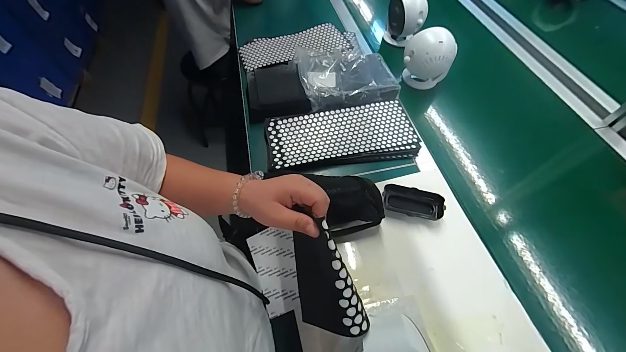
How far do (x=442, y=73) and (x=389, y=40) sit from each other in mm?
224

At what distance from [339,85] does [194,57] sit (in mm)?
825

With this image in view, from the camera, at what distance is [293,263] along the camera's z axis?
0.435 m

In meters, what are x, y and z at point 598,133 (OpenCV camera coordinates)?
(0.676, -0.101, 0.622)

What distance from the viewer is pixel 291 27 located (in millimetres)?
992

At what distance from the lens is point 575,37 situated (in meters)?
0.961

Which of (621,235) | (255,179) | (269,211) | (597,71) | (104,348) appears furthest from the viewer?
(597,71)

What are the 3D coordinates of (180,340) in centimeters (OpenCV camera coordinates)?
(-9.7, 12.0, 19.2)

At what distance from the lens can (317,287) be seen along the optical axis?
0.971ft

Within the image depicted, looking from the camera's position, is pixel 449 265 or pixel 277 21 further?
pixel 277 21

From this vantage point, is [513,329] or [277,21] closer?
[513,329]

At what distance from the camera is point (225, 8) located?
3.255 feet

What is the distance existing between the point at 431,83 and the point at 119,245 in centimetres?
74.5

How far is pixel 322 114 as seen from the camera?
60.7cm

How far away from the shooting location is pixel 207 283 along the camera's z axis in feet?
0.751

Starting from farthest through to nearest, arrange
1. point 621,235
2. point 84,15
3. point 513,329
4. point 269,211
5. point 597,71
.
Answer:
point 84,15
point 597,71
point 621,235
point 513,329
point 269,211

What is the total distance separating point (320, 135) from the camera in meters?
0.590

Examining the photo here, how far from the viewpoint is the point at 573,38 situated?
0.965 metres

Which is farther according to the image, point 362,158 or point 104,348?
point 362,158

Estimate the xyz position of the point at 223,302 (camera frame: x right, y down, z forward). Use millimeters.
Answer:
(-81, 115, 240)

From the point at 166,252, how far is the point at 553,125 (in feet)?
3.239

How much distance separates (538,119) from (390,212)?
651mm

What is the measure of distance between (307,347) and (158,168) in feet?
1.066
